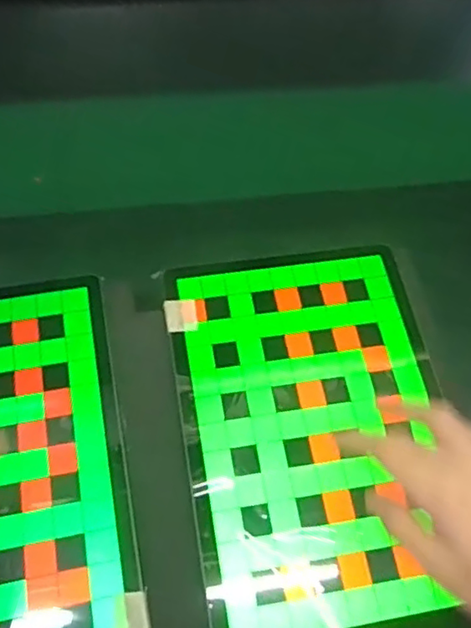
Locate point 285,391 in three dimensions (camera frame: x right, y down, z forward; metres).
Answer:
(0.032, 0.051, 0.387)

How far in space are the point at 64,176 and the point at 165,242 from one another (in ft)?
0.367

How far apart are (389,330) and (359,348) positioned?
0.027 metres

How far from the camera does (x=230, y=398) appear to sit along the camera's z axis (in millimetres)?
385

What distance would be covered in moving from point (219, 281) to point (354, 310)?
9.5cm

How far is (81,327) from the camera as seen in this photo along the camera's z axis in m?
0.403

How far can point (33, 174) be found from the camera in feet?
1.713

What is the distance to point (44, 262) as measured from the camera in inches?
18.88

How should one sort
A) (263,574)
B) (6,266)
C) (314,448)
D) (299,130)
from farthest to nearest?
(299,130), (6,266), (314,448), (263,574)

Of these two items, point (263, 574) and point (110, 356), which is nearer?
point (263, 574)

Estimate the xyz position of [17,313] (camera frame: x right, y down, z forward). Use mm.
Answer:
(-141, 2, 408)

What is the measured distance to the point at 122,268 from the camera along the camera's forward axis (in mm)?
484

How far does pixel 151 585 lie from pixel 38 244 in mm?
274

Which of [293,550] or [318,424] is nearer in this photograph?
[293,550]

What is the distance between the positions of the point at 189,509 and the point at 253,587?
56 millimetres

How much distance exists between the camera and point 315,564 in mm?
331

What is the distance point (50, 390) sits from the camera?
0.381 metres

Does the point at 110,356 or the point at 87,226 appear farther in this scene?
the point at 87,226

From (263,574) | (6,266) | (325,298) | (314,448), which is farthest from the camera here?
(6,266)

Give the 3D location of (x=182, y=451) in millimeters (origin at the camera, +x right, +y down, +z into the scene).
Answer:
(-31, 84, 364)

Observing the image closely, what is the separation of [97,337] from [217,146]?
234 mm

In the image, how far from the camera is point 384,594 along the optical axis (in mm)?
325

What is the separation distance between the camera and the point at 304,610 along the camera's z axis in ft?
1.043
